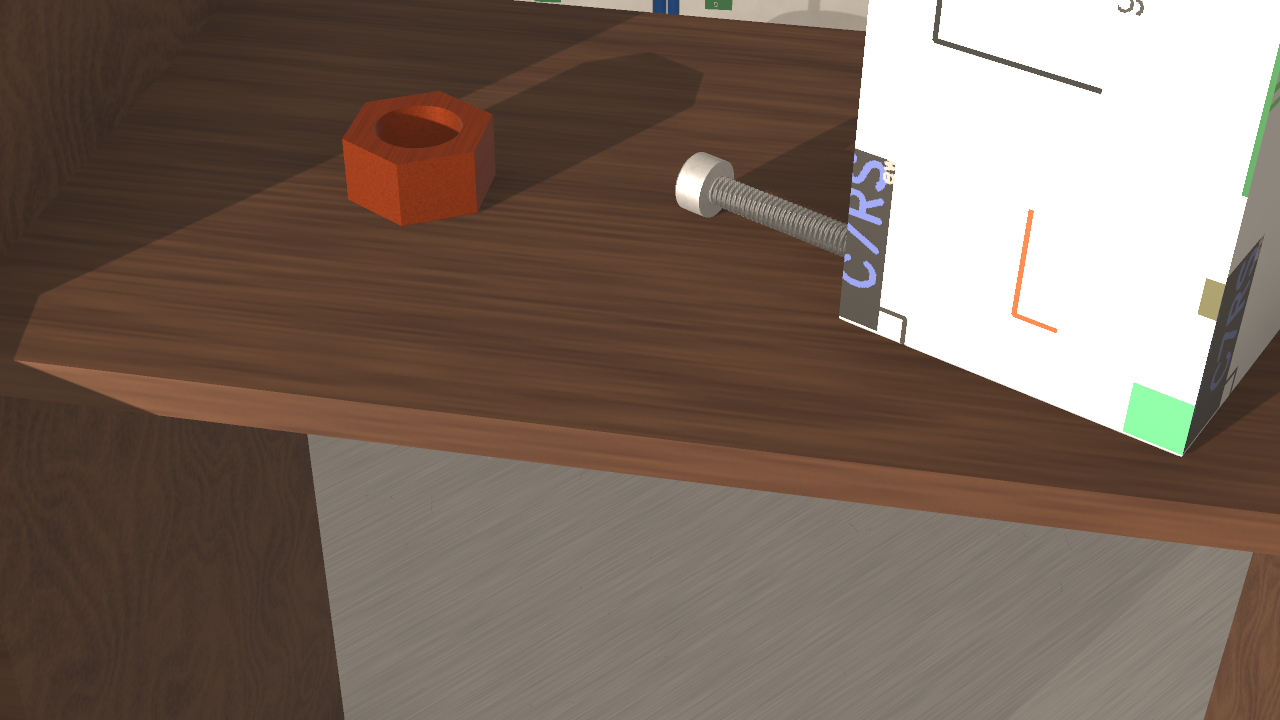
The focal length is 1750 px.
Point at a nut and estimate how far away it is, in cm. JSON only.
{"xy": [419, 172], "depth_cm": 32.5}
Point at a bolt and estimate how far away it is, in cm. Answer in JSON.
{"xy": [719, 191], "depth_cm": 32.9}
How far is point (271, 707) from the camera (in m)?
0.50
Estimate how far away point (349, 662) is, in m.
0.61
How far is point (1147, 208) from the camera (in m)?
0.26
